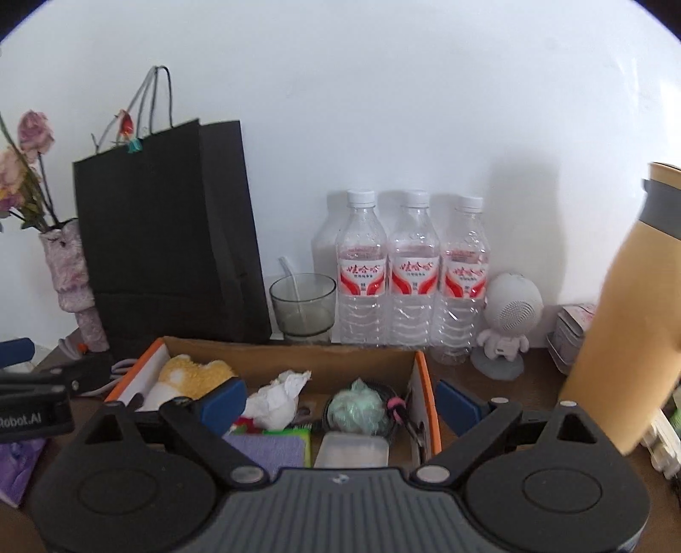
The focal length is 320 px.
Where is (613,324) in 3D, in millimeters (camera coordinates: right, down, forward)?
(273, 18, 232)

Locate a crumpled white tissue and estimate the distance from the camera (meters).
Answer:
(279,400), 0.325 meters

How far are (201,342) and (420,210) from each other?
1.007 feet

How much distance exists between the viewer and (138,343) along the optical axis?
0.396m

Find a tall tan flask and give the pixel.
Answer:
[622,306]

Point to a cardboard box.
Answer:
[298,357]

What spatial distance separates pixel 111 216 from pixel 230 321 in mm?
217

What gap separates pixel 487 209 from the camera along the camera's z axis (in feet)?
1.187

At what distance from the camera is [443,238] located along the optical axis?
1.199 ft

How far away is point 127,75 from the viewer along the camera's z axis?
306 millimetres

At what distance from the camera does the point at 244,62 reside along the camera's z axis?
30.3 centimetres

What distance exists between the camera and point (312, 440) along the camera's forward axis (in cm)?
30.7

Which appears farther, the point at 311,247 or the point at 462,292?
the point at 311,247

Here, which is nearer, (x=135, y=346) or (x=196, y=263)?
(x=196, y=263)

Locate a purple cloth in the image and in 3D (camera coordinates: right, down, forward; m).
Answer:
[268,451], at (-0.066, 0.131, 0.259)

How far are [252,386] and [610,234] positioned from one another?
1.826ft

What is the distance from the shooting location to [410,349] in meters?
0.338

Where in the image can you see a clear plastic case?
(353, 453)

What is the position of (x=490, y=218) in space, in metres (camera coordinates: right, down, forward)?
(0.192, -0.114, 0.366)

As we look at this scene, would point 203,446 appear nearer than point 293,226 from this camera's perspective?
Yes

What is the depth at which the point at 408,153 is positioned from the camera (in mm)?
345

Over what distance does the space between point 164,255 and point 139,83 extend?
29.8 centimetres

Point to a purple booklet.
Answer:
[19,472]
